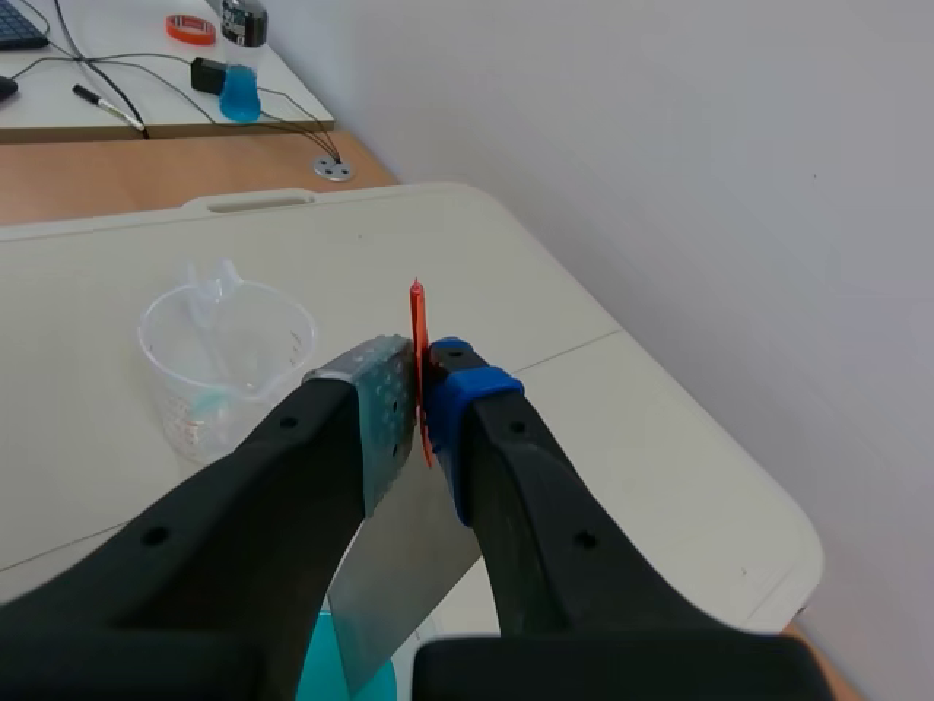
### Between the orange handle and the blue vessel, which is nearer the lens?
orange handle

### What is the distance between the blue vessel at (238, 95) and the orange handle at (421, 365), measured point to point? I need it in inches. Roughly is fine.
41

### Give the true size of the blue vessel along its longest axis. I need it in inches. Roughly is fine.
4

